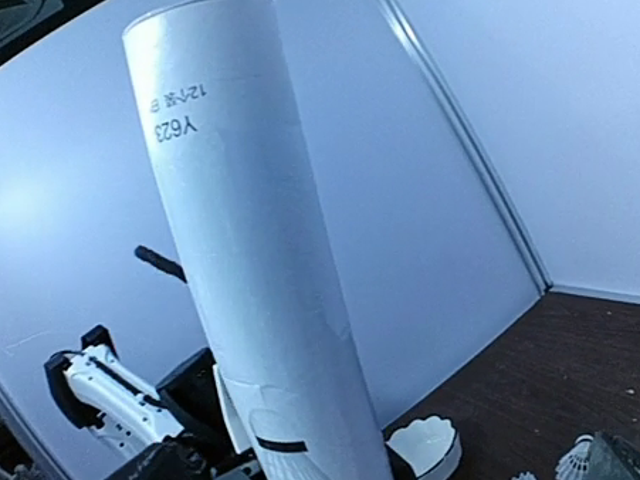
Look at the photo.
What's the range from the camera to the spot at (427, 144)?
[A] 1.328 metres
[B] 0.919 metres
[B]

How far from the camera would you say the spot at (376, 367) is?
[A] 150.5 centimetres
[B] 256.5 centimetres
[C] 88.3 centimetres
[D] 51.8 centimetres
[C]

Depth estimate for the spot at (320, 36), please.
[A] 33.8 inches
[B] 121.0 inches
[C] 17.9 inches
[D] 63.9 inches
[A]

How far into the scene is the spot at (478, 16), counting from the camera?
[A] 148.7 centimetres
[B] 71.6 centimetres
[B]

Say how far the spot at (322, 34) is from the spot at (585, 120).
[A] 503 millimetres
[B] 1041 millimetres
[A]

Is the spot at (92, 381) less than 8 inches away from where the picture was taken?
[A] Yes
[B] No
[B]

